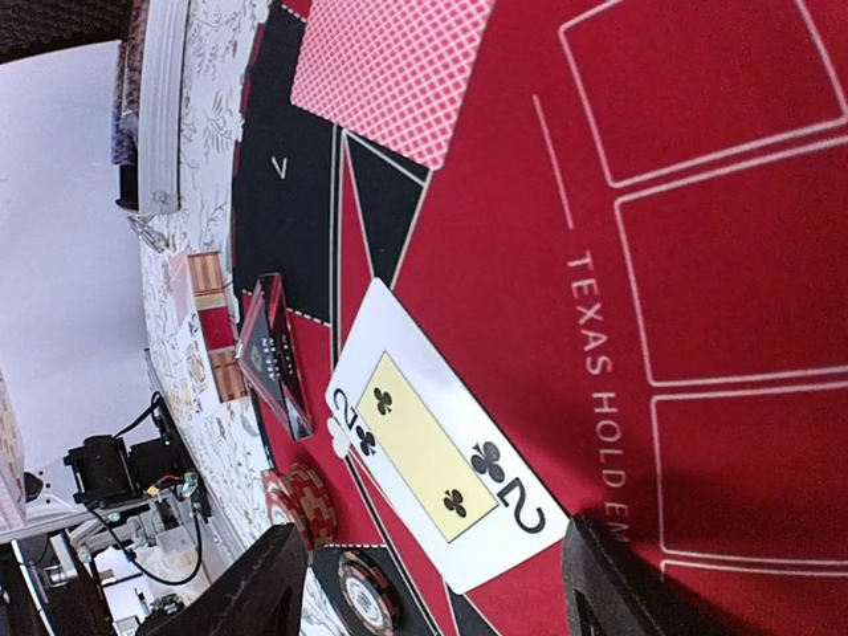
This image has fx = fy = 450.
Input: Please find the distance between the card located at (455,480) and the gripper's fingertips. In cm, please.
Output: 3.0
